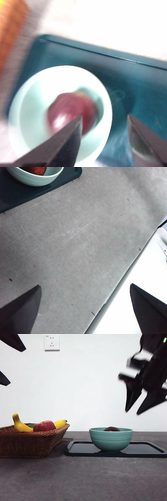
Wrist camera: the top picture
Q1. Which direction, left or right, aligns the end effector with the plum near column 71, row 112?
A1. Left.

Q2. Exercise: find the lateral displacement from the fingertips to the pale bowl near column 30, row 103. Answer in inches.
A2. Left: 4 inches.

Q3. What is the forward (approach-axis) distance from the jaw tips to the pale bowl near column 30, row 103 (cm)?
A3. 8 centimeters.

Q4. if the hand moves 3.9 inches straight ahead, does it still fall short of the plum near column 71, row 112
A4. No.

